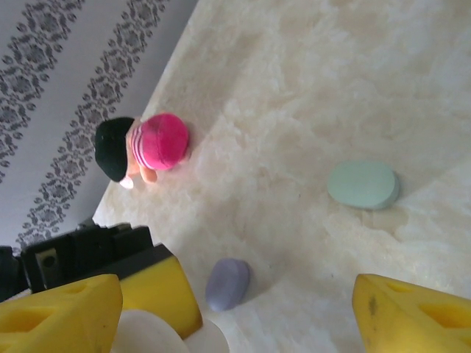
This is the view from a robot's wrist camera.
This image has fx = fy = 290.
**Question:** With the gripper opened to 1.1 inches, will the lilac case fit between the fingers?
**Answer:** no

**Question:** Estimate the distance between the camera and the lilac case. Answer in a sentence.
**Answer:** The lilac case has a depth from the camera of 12.3 inches.

